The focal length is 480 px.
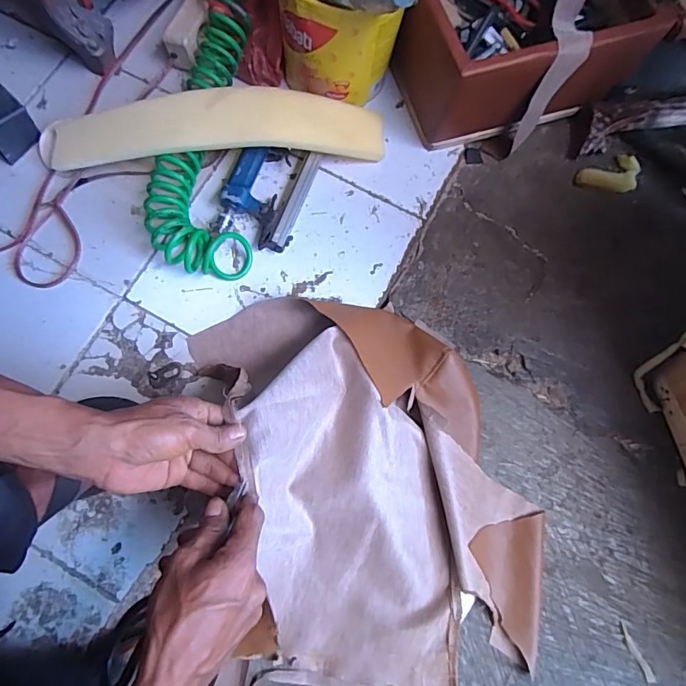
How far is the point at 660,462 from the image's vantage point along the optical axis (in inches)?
23.96

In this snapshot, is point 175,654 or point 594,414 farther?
point 594,414

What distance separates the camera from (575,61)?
602 millimetres

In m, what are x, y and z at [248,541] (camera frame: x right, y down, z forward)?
(-0.074, 0.154, 0.372)

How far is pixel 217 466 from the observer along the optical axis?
435mm

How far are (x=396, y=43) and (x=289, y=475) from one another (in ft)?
1.893

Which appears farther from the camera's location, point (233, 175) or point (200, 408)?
point (233, 175)

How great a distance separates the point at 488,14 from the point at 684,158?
0.351 metres

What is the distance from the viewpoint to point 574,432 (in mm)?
618

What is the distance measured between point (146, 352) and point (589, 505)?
0.566 m

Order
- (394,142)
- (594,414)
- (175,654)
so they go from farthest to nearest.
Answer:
(394,142) > (594,414) > (175,654)

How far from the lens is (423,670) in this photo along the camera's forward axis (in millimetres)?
526

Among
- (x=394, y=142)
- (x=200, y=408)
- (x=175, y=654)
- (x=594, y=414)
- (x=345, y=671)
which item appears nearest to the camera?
(x=175, y=654)

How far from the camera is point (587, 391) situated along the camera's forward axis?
63.0cm

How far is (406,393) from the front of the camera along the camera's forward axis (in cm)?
58.2

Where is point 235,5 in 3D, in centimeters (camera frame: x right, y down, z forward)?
(-14.6, -45.3, 63.8)

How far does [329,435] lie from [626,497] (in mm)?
361

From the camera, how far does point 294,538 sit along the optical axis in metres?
0.544

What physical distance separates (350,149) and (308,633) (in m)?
0.591

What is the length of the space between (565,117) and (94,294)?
2.324 ft

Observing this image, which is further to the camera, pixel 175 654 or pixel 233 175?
pixel 233 175

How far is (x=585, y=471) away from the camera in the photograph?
0.605m

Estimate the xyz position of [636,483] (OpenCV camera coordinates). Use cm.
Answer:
(34.8, 16.7, 60.5)
